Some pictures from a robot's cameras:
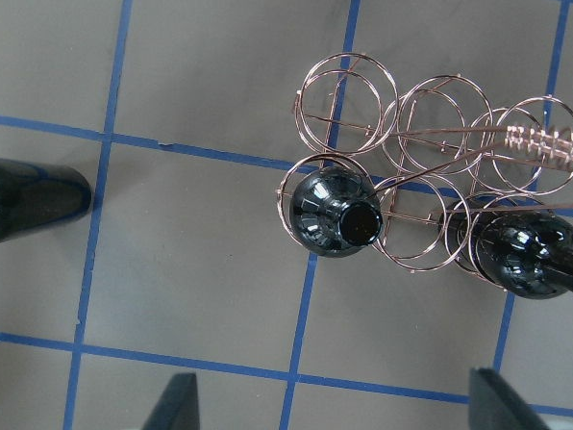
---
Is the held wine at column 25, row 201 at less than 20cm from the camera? no
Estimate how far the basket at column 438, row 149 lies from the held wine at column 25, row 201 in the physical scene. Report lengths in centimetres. roughly 41.2cm
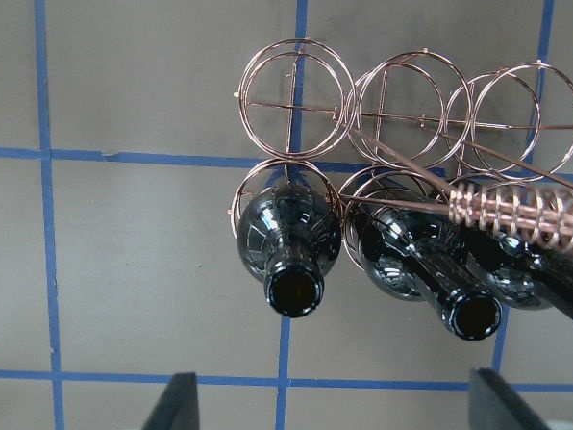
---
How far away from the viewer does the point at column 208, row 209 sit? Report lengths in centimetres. roughly 45.4cm
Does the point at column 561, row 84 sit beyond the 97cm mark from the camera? no
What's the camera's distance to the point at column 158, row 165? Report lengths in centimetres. roughly 44.4cm
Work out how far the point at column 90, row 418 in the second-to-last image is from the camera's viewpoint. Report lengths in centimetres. roughly 51.5cm
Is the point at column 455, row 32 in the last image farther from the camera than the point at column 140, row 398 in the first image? no
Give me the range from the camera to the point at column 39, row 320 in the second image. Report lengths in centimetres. roughly 47.6cm
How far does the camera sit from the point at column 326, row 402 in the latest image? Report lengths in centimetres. roughly 49.9cm
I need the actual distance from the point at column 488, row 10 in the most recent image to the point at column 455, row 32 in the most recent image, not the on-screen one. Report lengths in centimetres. roughly 3.8cm
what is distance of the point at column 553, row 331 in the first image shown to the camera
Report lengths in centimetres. roughly 51.9cm
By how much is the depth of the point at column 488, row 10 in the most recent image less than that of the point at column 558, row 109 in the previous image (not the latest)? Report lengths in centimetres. 8.2cm
